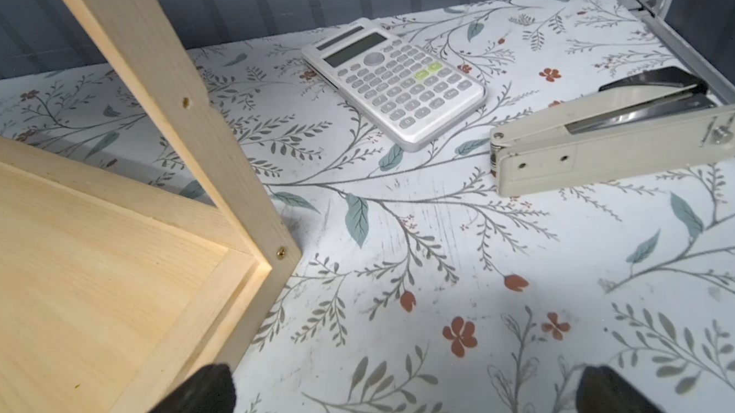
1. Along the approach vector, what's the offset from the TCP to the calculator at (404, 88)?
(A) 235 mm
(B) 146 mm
A
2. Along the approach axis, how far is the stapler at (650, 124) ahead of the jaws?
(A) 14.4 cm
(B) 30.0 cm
A
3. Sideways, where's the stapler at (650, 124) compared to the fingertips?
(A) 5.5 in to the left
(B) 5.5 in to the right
B
